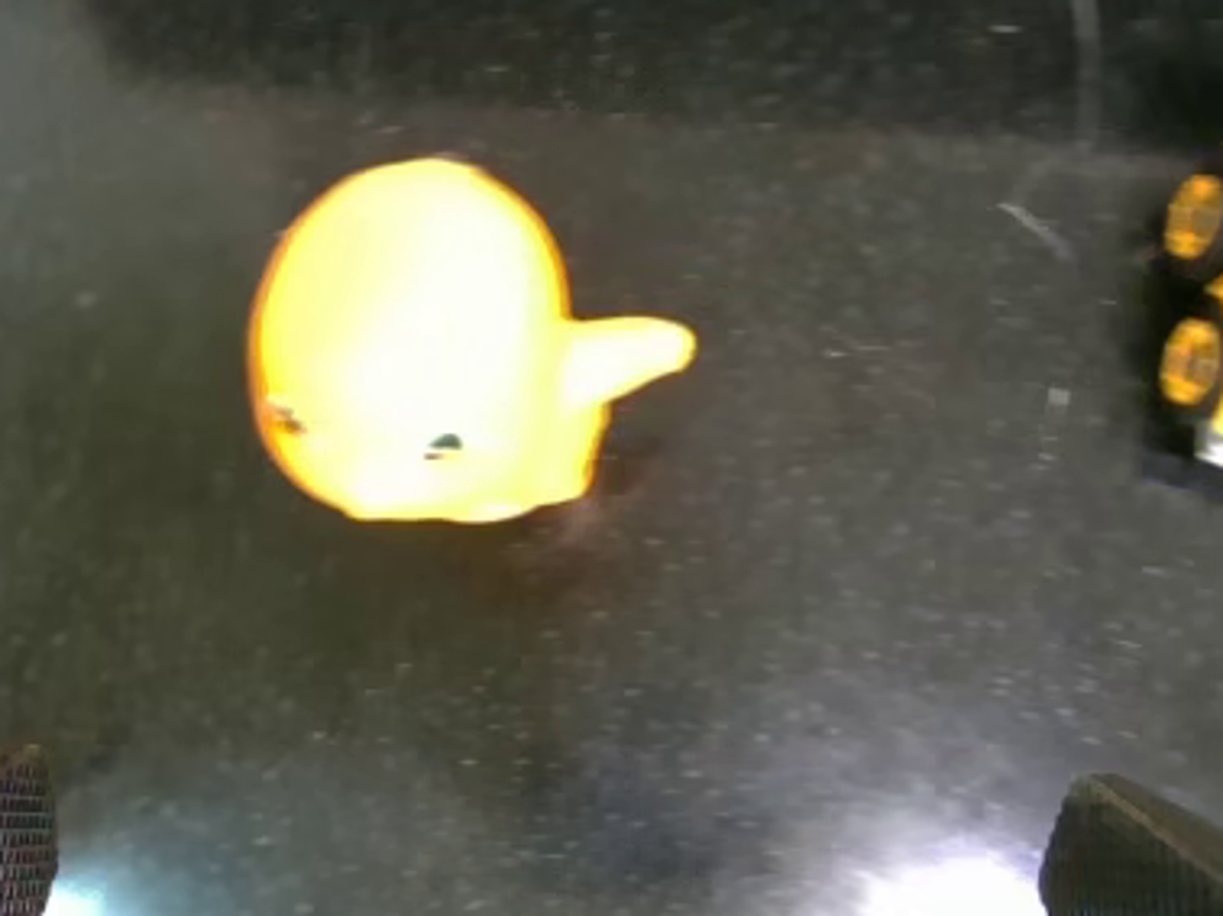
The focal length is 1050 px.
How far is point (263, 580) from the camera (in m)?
0.32
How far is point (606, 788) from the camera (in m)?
0.29
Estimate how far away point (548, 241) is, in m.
0.33
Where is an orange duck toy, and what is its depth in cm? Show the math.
Location: (441, 344)
Opposite edges: (324, 504), (544, 224)
Apparent size = sqrt((544 - 324)**2 + (504 - 224)**2) = 356 px
True size ~ 6.8 cm
Distance = focal length * true size / apparent size = 1050 * 6.8 / 356 = 20.1 cm
